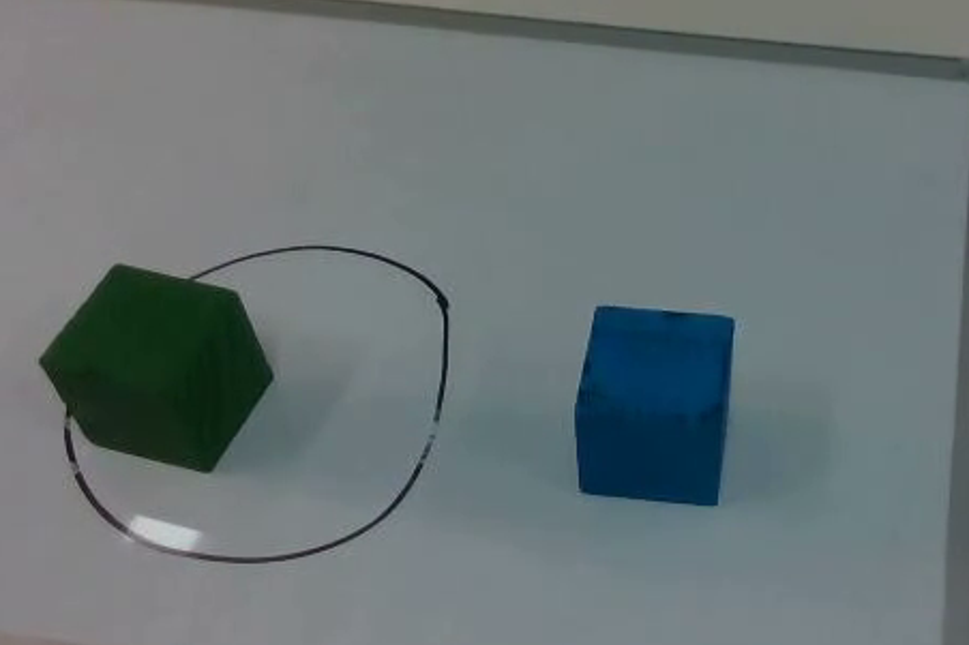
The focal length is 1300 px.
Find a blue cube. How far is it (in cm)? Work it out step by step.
Location: (654, 403)
Endpoints: (644, 498), (660, 311)
Span in pixels = sqrt((660 - 644)^2 + (498 - 311)^2) = 188 px
Physical span ≈ 6.8 cm
Depth = focal length * physical span / span in pixels = 1300 * 6.8 / 188 = 47.0 cm
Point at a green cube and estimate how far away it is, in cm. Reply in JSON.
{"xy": [157, 367], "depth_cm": 44.9}
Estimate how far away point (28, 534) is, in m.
0.467
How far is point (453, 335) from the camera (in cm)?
52.7
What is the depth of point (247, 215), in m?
0.576
